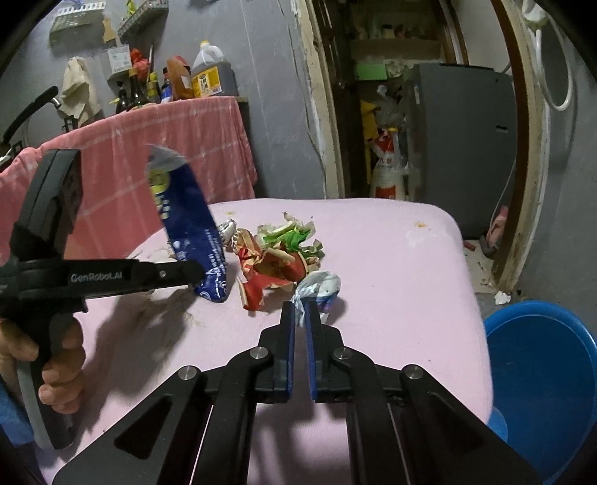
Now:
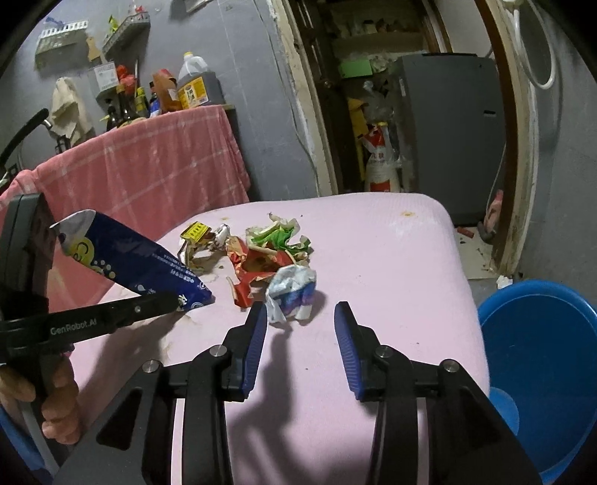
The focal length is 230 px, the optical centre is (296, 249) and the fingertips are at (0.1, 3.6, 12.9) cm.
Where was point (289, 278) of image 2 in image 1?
[317, 283]
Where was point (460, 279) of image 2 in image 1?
[469, 296]
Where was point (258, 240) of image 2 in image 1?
[270, 239]
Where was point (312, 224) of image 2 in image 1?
[324, 227]
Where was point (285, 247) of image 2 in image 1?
[298, 249]
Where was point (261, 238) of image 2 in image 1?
[274, 238]
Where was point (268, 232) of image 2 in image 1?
[282, 232]
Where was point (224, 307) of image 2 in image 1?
[230, 309]
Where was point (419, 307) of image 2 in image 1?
[432, 322]
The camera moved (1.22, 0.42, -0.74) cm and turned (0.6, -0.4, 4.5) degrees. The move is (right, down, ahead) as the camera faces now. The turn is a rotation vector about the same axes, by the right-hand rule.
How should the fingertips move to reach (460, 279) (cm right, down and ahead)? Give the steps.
Same point in image 1: (469, 296)
Lens distortion: too large to triangulate
Depth by eye ≈ 14.3 cm
Right of the camera ≈ 12.7 cm
Down from the camera ≈ 2.4 cm
Offset = (right, down, depth) − fingertips = (12.7, 2.4, 14.3) − (0.1, 3.6, 12.9) = (12.6, -1.2, 1.4) cm
If I closed now, would that point be between the fingertips? no
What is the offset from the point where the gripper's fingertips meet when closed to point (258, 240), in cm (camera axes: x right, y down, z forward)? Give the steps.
Same point in image 1: (270, 239)
Lens distortion: small
Corrected for the turn = (270, 239) rotated by (-0.6, 0.4, -4.5) degrees = (271, 243)
Shift in x = 271 − 258 = 13 px
Pixels from centre = 271 − 296 = -25 px
Depth = (focal length × move right − pixels from centre × move ahead) / shift = (230 × 1.22 − (-25) × (-0.74)) / 13 = (280.6 − 18.5) / 13 = 262.1 / 13 = 20.2 cm
Right of the camera = (x − centre x) × depth / focal length = (258 − 296) × 20.2 / 230 = -3.3 cm
Down from the camera = (y − centre y) × depth / focal length = (240 − 249) × 20.2 / 230 = -0.8 cm
Offset = (right, down, depth) − fingertips = (-3.3, -0.8, 20.2) − (0.1, 3.6, 12.9) = (-3.4, -4.4, 7.3) cm
If I closed now, would that point be between the fingertips? no
